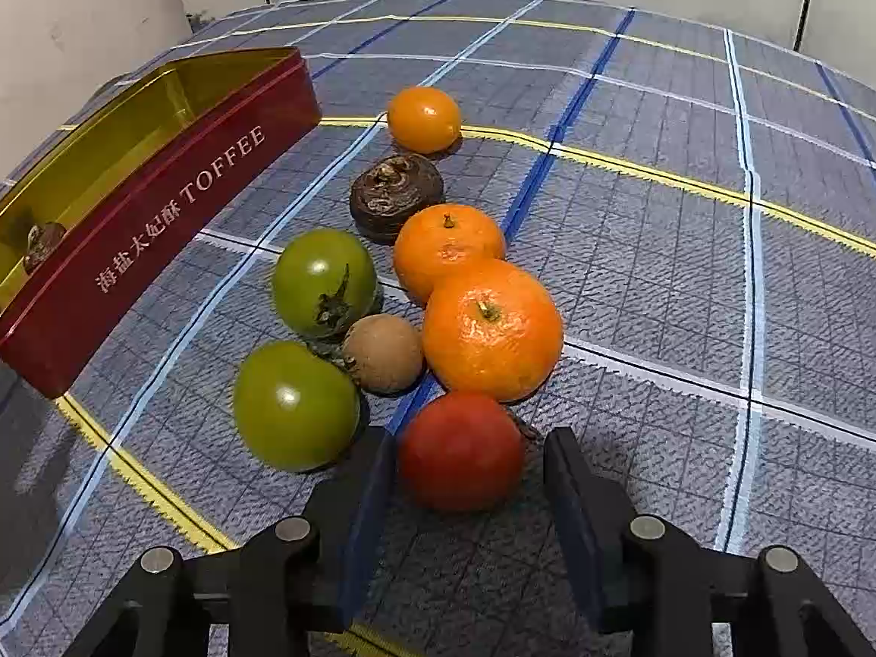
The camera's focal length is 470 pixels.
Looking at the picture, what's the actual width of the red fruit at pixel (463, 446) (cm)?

around 3.0 centimetres

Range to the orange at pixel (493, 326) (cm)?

around 12.0 centimetres

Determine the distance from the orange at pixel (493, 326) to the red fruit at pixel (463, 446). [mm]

around 33 millimetres

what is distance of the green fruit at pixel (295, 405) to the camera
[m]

around 0.111 metres

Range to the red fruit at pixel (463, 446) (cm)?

around 10.1 centimetres

